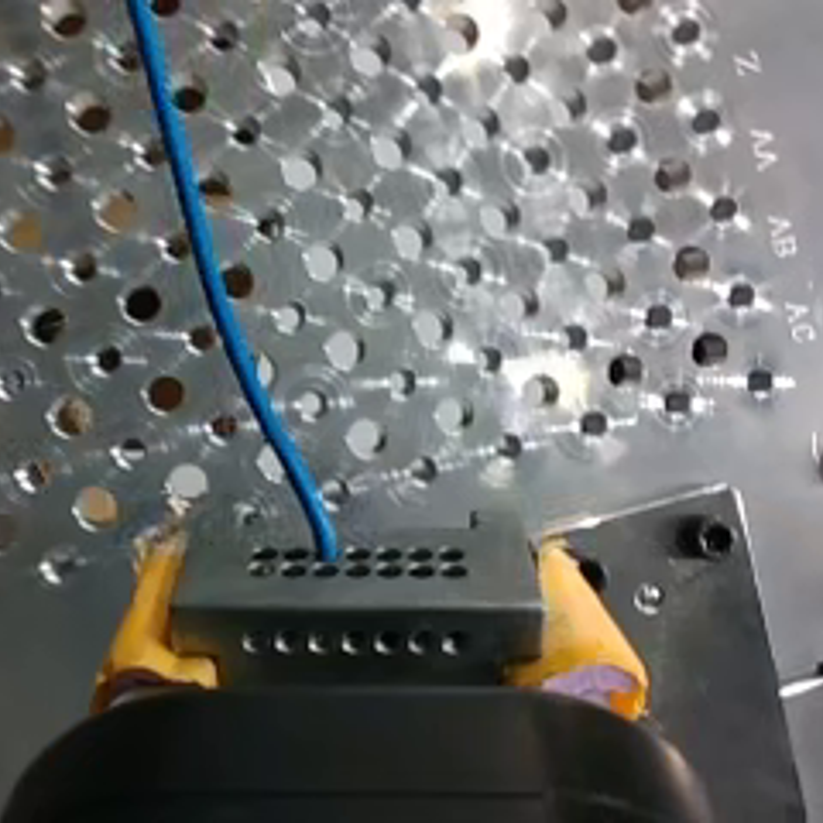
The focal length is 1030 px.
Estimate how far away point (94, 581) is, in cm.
21.9
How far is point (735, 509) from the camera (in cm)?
23.1
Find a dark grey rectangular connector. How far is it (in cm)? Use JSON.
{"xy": [420, 612], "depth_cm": 11.0}
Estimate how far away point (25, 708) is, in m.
0.218
